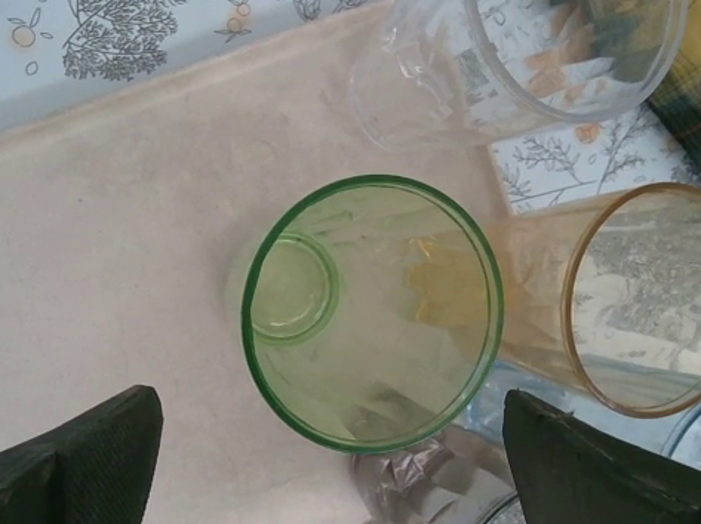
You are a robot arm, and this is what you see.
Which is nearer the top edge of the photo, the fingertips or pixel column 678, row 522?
the fingertips
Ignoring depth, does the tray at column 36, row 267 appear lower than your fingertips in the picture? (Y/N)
N
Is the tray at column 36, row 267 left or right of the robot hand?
left
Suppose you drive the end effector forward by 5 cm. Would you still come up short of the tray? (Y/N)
Y
